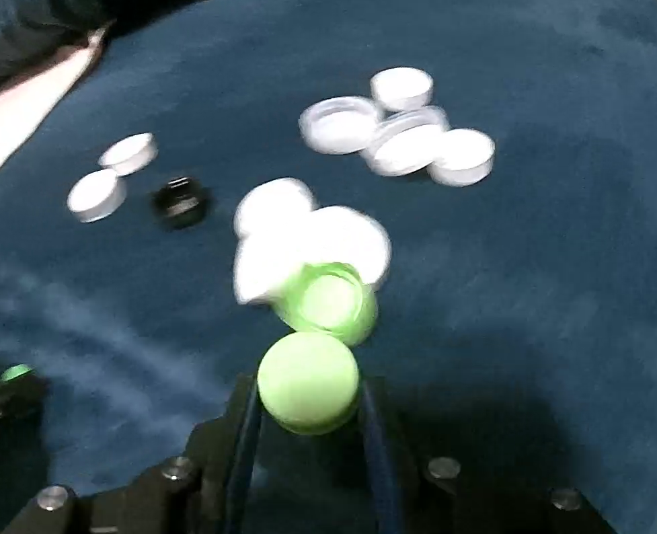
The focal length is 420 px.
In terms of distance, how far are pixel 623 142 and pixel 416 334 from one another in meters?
0.189

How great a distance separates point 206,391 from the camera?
16.8cm

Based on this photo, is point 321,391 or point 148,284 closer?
point 321,391

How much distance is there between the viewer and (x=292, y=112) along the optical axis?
0.832 ft

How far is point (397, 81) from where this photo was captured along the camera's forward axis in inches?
9.58

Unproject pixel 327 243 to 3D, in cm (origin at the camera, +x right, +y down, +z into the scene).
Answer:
(0.0, -0.9, 16.5)

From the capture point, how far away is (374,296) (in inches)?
6.76

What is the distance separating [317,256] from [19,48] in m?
0.602

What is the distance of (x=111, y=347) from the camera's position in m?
0.188

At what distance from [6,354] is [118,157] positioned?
14.6 cm

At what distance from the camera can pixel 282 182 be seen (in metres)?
0.191

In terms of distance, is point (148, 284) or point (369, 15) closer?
point (148, 284)

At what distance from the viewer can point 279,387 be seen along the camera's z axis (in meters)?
0.117

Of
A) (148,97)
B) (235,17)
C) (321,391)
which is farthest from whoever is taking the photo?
(235,17)

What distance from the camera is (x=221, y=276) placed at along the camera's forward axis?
0.633 ft

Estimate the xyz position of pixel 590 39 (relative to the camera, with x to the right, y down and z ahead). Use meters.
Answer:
(0.230, -0.204, 0.270)

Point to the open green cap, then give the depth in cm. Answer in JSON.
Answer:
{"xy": [328, 304], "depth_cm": 15.5}

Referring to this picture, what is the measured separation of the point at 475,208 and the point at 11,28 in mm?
622
